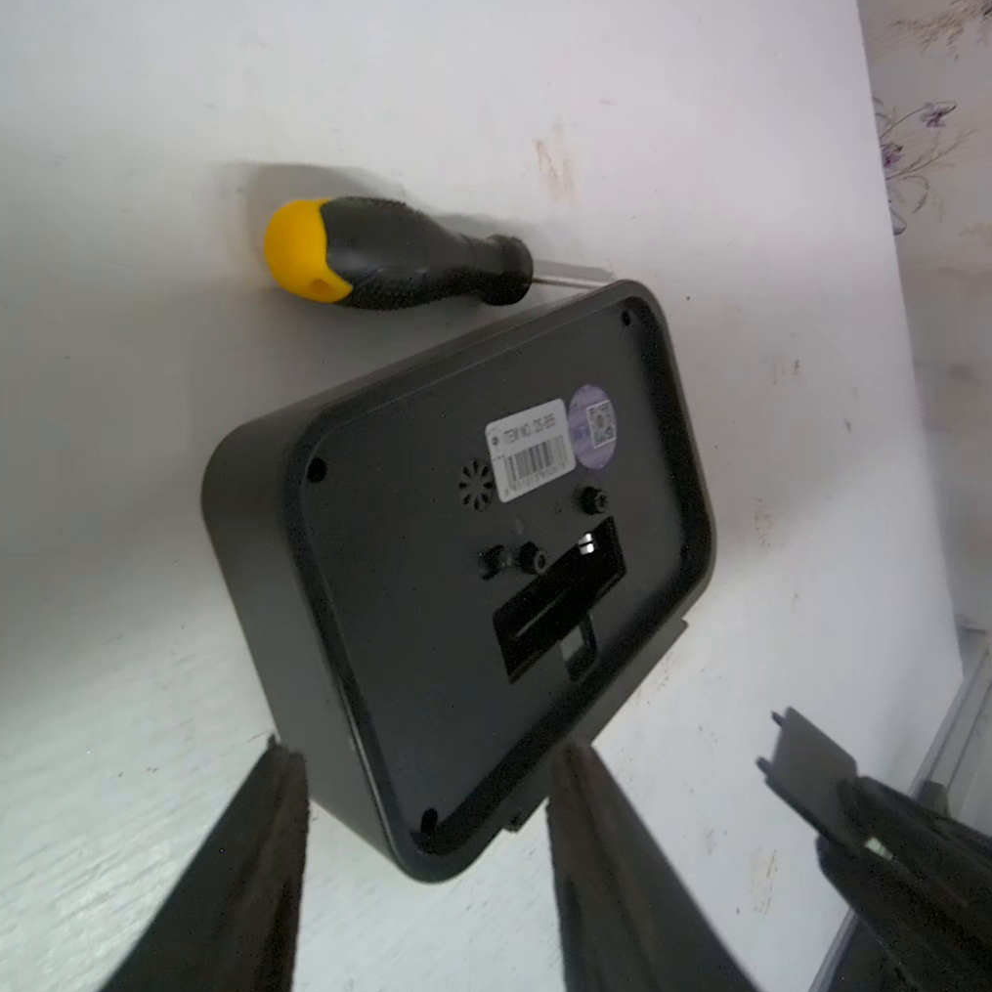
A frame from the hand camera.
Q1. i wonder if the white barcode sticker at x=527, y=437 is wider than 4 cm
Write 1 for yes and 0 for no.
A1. 0

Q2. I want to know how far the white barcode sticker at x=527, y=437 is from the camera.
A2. It's about 17.3 cm away.

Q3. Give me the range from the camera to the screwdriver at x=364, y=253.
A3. About 15.8 cm.

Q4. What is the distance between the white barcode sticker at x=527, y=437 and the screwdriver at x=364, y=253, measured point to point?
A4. Best guess: 6.1 cm.

